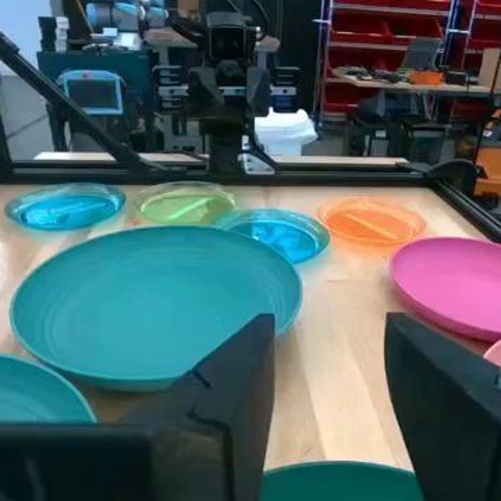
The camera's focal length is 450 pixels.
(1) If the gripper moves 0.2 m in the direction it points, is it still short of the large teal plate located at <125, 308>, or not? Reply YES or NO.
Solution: YES
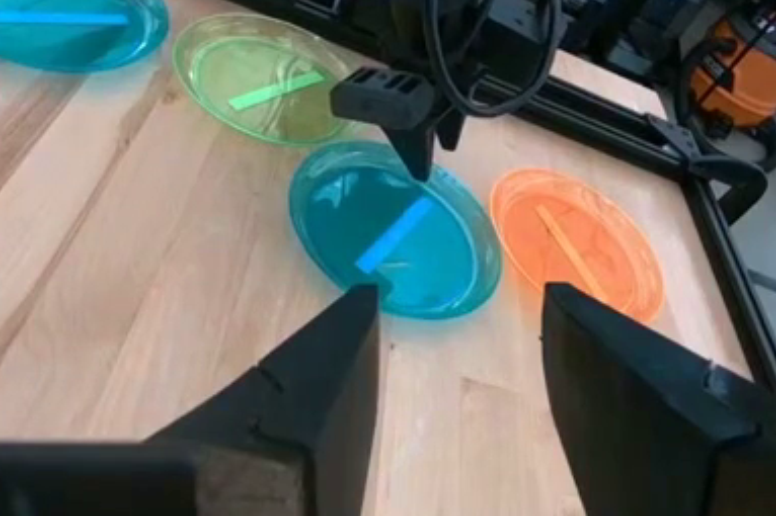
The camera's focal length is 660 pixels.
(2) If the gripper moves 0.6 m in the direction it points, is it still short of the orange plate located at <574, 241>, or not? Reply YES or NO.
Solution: NO
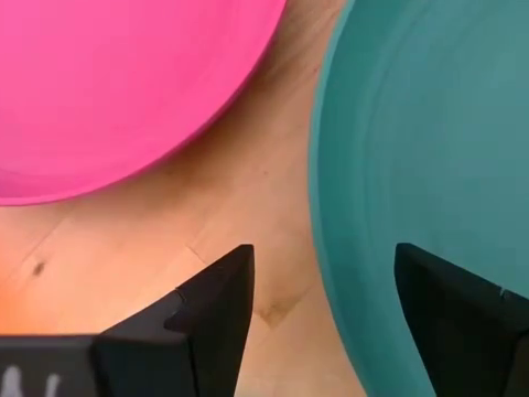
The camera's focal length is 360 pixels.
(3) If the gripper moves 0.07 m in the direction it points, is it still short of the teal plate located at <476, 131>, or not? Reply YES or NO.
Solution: NO
